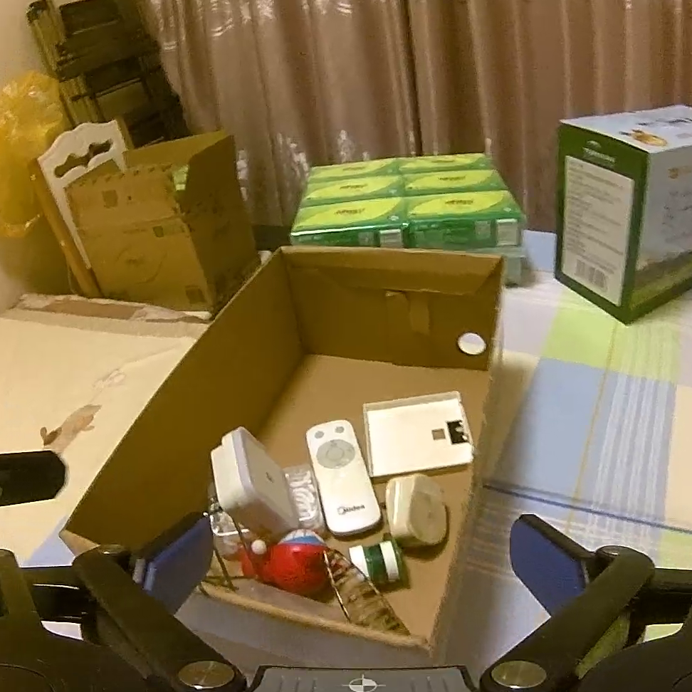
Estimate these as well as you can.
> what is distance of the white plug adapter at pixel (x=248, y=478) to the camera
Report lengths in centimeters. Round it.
Roughly 33 centimetres
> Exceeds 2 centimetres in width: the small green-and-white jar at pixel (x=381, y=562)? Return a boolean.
True
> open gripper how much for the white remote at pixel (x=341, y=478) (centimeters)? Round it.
Roughly 4 centimetres
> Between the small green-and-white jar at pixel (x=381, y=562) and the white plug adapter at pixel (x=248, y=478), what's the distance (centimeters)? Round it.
Roughly 10 centimetres
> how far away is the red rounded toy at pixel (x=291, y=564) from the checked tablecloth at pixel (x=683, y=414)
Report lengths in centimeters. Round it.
Roughly 37 centimetres
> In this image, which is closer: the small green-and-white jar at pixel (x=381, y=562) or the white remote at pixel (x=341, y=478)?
The small green-and-white jar
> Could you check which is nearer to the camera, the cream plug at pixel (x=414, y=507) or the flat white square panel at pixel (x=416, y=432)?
The cream plug
